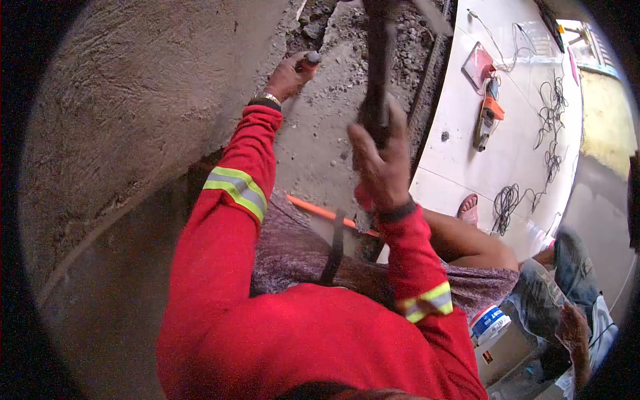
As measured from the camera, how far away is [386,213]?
0.27 meters

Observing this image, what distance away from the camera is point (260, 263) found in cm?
39.0

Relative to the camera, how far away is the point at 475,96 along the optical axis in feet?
1.83

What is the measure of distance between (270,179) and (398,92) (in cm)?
50.8

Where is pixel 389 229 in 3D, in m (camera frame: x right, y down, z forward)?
(0.079, 0.038, 0.273)

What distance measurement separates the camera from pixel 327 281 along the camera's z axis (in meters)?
0.39

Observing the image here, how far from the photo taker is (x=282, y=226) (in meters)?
0.39

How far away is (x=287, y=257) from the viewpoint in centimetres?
38.7

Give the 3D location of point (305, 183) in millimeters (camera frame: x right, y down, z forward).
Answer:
(-83, -56, 644)

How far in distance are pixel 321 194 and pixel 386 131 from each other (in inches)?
17.94

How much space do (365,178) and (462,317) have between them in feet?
0.88

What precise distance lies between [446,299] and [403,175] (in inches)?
8.18

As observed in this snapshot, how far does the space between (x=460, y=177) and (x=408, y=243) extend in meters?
0.56

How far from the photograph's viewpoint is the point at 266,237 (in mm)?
380

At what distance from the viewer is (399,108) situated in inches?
8.40

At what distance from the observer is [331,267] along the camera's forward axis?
1.268 ft

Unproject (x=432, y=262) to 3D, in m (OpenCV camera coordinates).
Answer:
(0.155, 0.094, 0.278)
